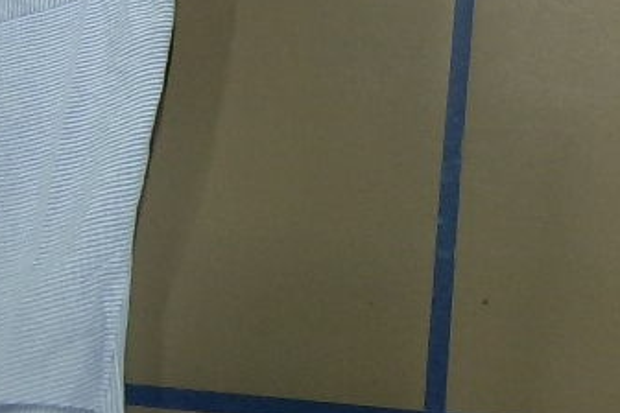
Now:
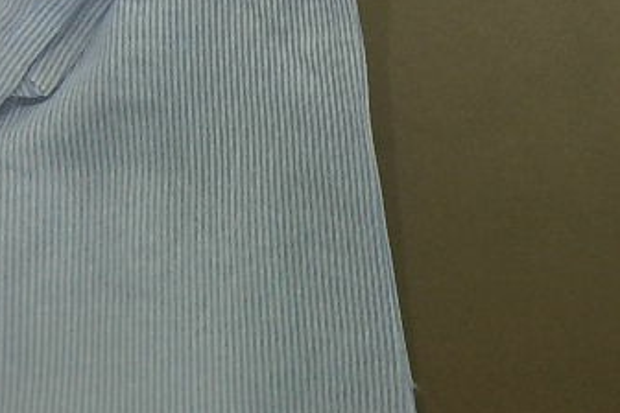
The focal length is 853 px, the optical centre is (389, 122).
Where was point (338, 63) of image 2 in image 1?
out of view
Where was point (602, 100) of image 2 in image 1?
out of view
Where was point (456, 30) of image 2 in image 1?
out of view
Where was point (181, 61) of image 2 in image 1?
out of view
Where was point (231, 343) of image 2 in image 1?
out of view
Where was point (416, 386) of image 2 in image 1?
out of view
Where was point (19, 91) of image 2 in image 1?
out of view
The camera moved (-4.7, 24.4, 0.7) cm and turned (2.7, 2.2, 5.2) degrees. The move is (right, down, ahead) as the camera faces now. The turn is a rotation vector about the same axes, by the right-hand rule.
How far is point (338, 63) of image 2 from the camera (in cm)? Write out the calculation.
In image 1: out of view, so can't triangulate
Estimated depth ~ 33.6 cm
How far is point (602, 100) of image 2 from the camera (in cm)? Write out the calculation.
In image 1: out of view, so can't triangulate
Estimated depth ~ 32.7 cm
